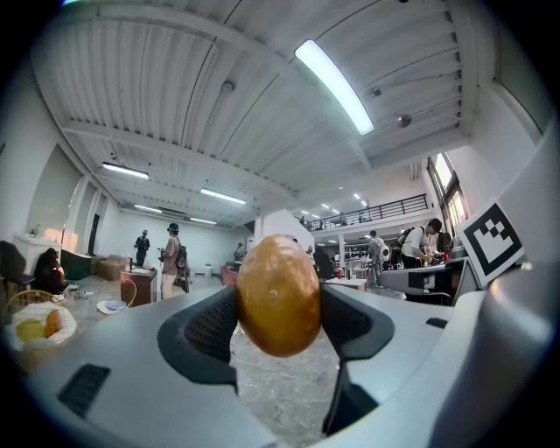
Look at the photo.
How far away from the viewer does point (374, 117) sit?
Point (374, 117) sits about 1470 millimetres away.
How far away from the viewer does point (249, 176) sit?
Point (249, 176) sits about 3140 millimetres away.
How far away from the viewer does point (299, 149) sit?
Point (299, 149) sits about 2328 millimetres away.
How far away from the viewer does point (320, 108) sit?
Point (320, 108) sits about 1457 millimetres away.
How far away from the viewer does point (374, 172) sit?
Point (374, 172) sits about 2373 millimetres away.
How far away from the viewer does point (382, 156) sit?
Point (382, 156) sits about 2188 millimetres away.
